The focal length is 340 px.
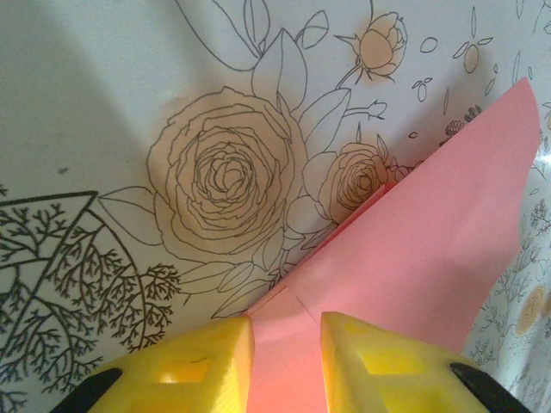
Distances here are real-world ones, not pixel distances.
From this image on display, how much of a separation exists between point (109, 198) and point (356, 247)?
0.072m

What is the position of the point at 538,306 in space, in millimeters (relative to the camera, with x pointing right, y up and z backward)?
(193, -74, -246)

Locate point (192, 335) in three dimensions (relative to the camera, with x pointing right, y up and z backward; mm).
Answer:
(-20, -30, -78)

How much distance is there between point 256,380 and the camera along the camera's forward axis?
99 mm

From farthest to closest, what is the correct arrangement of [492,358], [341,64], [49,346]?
[492,358] → [341,64] → [49,346]

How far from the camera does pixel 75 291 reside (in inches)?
2.59

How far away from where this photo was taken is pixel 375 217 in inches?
4.21

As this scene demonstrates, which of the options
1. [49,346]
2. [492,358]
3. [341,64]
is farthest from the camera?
[492,358]

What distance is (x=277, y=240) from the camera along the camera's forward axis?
0.091m

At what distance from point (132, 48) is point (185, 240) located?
4.0 cm

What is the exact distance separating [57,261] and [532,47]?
7.21 inches

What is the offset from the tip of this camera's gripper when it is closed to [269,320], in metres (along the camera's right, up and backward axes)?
(-0.004, 0.002, -0.002)

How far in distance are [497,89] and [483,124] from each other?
20 mm

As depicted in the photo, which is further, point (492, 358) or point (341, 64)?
point (492, 358)

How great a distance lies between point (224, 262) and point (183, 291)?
0.038 ft

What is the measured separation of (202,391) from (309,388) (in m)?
0.066

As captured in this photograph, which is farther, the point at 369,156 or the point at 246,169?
the point at 369,156

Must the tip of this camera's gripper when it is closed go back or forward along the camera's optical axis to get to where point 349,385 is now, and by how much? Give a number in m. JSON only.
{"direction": "back", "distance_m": 0.035}

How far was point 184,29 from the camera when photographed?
64 mm

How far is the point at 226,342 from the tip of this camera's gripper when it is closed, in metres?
0.024

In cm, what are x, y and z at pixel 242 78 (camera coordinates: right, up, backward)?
(-0.8, 2.8, -7.3)

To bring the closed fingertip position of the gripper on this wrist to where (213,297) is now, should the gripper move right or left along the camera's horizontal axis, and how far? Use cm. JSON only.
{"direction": "left", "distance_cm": 1.8}

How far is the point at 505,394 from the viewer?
5.4cm

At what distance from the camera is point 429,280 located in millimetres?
134

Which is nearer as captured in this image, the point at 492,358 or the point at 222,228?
the point at 222,228

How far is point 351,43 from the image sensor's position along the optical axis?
0.285 feet

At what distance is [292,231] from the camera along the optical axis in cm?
9.3
